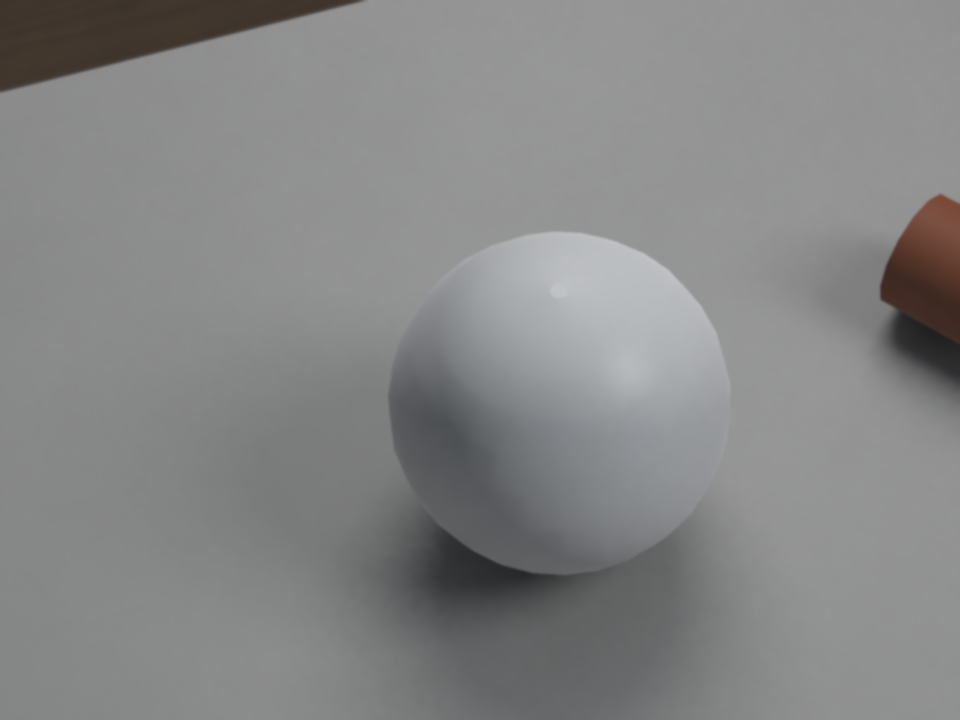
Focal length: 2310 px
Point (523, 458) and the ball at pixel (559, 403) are 11 millimeters apart.
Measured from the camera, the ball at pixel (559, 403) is 390 millimeters away.
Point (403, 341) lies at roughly 414 millimeters from the camera.
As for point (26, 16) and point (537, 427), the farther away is point (26, 16).
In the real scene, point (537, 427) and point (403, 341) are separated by 37 millimeters, point to point.
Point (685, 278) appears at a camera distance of 480 millimeters.
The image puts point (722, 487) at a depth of 446 millimeters.
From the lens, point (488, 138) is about 507 millimeters away.
